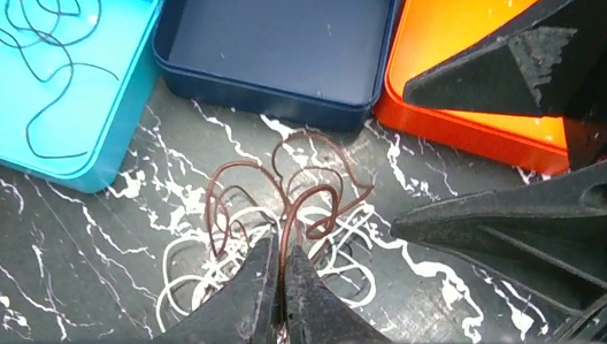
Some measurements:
### Using depth, how far is point (182, 261) from point (158, 31)?
About 18.7 cm

### Work out how far point (182, 261) is from the camera's viewpoint.
About 40.2 cm

### Tell me the distance between the camera and point (212, 22).
About 45.4 cm

### How far is point (168, 37) from where the picture was taken?
About 42.6 cm

### Checking: how far is point (201, 97) from my camera right now?
About 42.6 cm

### Give me the range from the camera to point (446, 152).
About 43.9 cm

### I want to know how far point (254, 172) is from the camera.
About 42.4 cm

### What's the depth to point (158, 31)?
About 39.9 cm

